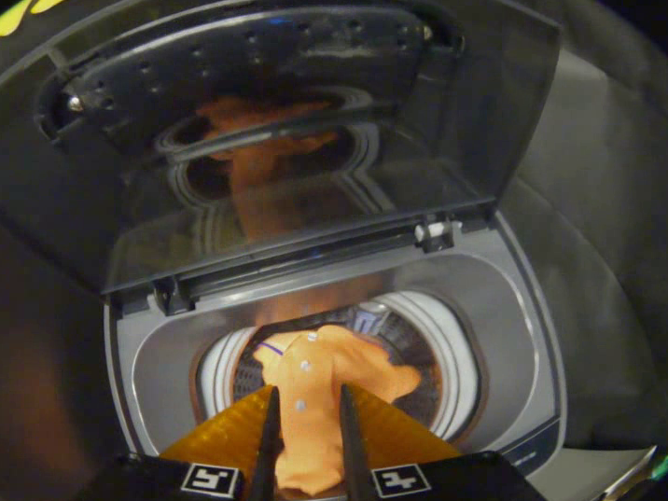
### In this photo, does the washing machine lid seen at 271,146 lie less than 4 inches from the point the shot was taken from?
[1] Yes
[2] No
2

### In this picture, how far from the camera is the top-loading washing machine seen at 522,322?
[1] 4.0 inches
[2] 8.2 inches
2

### How far away from the viewer does the point at 251,209 sit?
[1] 3.8 inches
[2] 2.0 inches
[3] 1.0 inches
[4] 7.4 inches
4

### What's the depth to the point at 268,56?
[1] 8.1 inches
[2] 4.1 inches
2

